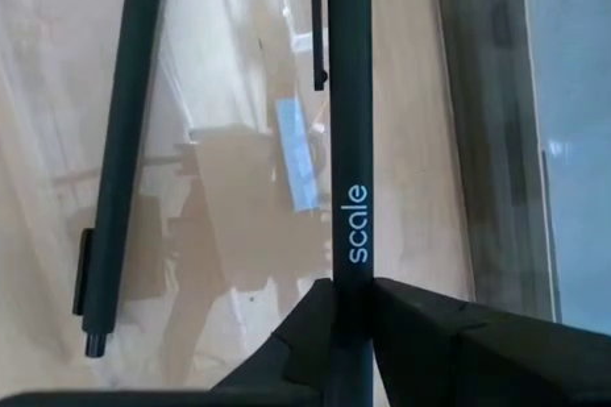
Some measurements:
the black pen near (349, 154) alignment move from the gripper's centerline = 0.2 cm to the left; 3.7 cm up.
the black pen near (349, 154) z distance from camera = 9.8 cm.
